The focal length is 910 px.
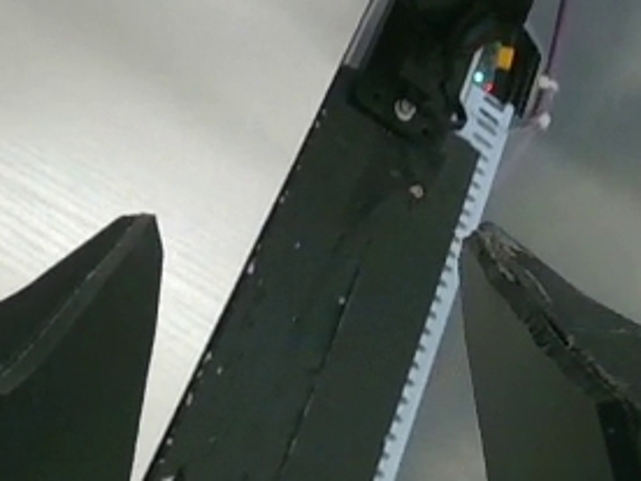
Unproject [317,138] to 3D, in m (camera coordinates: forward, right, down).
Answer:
(0.539, -0.002, -0.061)

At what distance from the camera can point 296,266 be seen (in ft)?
1.68

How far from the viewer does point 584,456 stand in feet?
0.28

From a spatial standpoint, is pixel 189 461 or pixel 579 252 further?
pixel 579 252

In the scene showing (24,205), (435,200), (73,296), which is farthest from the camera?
(435,200)

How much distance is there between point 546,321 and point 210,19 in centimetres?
45.0

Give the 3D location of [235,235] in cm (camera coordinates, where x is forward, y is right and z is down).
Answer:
(50.0, -4.7, -0.3)

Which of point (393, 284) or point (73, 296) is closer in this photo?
point (73, 296)

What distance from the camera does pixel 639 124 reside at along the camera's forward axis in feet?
2.28

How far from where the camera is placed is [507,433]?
118 millimetres

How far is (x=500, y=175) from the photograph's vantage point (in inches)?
23.97

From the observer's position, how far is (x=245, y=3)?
0.54 metres

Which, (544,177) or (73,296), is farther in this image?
(544,177)

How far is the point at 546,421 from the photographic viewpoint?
0.326 ft

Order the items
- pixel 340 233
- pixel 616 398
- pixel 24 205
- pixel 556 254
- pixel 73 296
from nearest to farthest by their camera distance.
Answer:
pixel 616 398 → pixel 73 296 → pixel 24 205 → pixel 340 233 → pixel 556 254

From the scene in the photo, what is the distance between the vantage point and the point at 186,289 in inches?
18.85

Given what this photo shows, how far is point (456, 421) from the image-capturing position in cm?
54.6

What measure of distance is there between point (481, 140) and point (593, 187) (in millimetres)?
103

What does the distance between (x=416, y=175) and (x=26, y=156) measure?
0.24 metres

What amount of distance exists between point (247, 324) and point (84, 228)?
0.10 meters

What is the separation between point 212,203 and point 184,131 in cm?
4.3

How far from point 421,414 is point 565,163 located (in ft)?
0.72

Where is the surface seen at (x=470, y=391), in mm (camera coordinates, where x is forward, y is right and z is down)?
(555, 89, 88)
